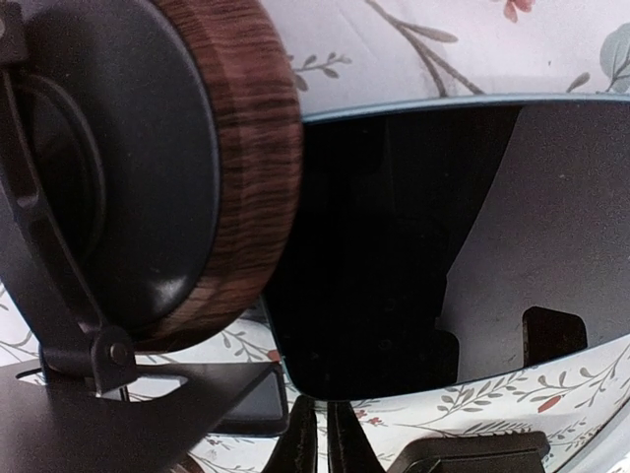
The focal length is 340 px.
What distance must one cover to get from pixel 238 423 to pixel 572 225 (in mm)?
83

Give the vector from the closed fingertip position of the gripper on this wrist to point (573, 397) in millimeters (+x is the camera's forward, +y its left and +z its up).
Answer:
(3, -103, -14)

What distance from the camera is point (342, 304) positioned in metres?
0.070

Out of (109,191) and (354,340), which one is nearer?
(109,191)

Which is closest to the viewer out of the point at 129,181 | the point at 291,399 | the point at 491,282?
the point at 129,181

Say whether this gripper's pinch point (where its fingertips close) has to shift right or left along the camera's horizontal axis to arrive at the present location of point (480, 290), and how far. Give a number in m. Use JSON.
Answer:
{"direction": "right", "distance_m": 0.035}

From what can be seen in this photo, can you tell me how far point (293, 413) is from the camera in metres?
0.078

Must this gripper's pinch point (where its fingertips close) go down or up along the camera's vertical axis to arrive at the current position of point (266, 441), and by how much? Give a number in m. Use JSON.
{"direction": "down", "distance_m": 0.021}

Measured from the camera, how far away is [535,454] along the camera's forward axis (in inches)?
3.72

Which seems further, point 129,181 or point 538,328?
point 538,328

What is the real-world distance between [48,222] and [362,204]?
5.3 cm

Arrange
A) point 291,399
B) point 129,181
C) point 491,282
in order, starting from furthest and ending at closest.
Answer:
1. point 291,399
2. point 491,282
3. point 129,181

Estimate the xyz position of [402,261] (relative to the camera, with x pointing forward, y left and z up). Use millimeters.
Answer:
(66, -17, -5)

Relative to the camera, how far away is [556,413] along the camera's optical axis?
0.329 ft

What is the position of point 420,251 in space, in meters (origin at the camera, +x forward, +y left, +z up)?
(0.065, -0.021, -0.003)

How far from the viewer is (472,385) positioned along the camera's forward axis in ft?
0.295

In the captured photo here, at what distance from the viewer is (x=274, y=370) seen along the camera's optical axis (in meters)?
0.064

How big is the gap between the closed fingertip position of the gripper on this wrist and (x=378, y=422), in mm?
21

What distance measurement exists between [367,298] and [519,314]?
0.128ft

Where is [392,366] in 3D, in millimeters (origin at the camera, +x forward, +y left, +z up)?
(77, -19, -32)

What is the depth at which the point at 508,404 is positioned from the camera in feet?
0.312

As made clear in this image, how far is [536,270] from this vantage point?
6.4 centimetres

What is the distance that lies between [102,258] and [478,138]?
7.0 cm

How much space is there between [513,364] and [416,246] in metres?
0.050

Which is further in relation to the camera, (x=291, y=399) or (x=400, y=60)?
(x=291, y=399)

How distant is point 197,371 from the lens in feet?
0.206
